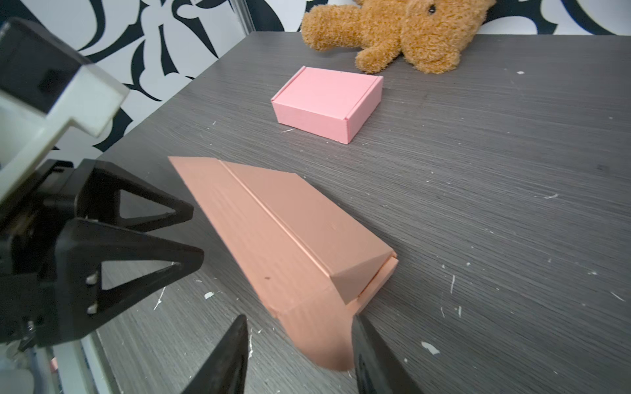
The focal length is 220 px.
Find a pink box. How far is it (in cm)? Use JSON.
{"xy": [325, 103], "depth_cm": 33.8}
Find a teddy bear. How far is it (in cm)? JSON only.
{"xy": [428, 29], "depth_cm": 34.0}
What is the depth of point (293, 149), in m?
0.36
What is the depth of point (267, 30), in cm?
73.4
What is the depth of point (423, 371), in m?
0.18
